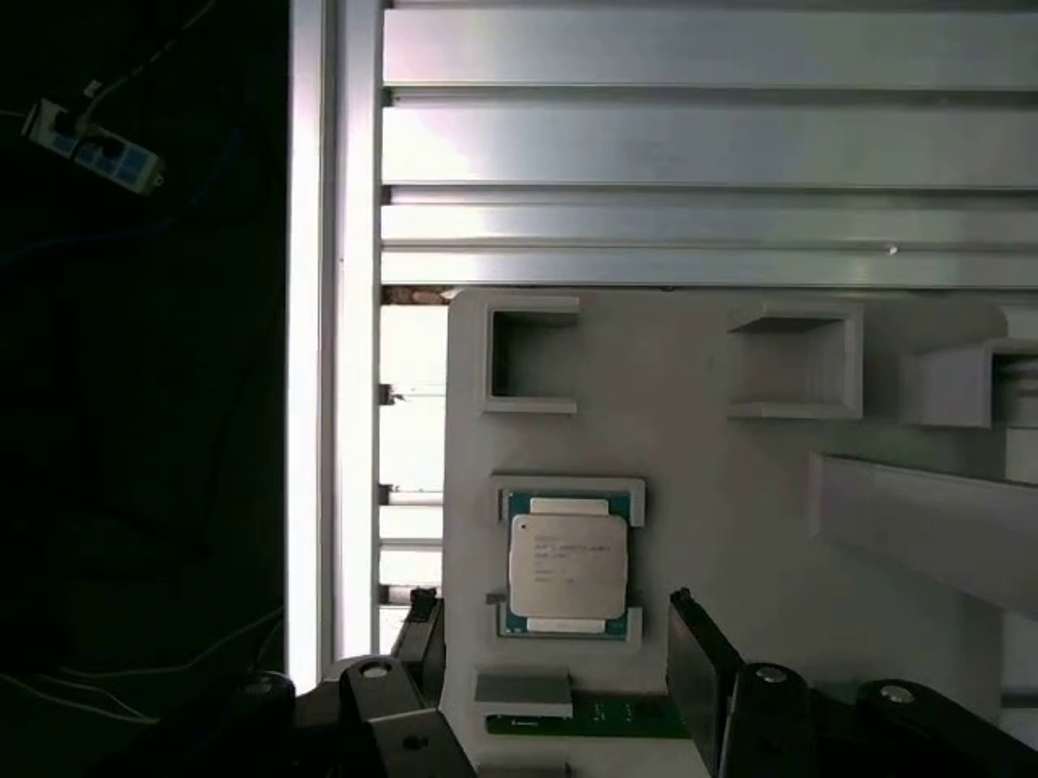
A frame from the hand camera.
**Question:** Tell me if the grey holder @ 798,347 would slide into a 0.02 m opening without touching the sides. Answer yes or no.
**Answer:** no

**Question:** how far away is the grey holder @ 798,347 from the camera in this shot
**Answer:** about 24.3 cm

